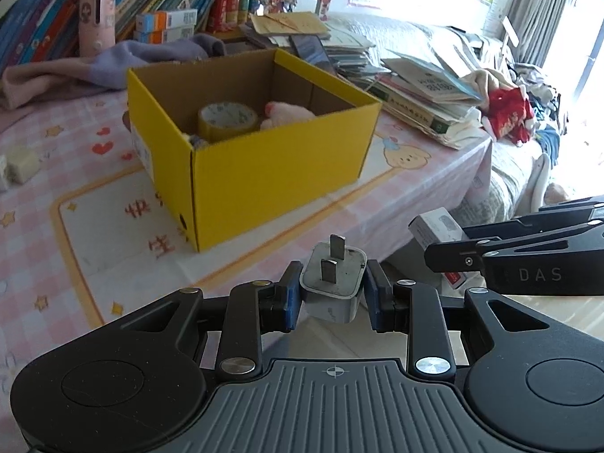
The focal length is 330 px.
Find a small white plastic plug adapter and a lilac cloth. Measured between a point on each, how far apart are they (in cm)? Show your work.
Small white plastic plug adapter: pixel (333, 287), depth ≈ 12.8 cm
Lilac cloth: pixel (113, 68), depth ≈ 49.3 cm
Offset across the image ≈ 49.6 cm
Depth offset = 49.3 − 12.8 = 36.5 cm
Total distance = √(offset across the image² + depth offset²) = √(49.6² + 36.5²) = 61.6 cm
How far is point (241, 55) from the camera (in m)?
0.45
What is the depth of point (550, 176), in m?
2.06
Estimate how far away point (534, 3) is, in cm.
272.9
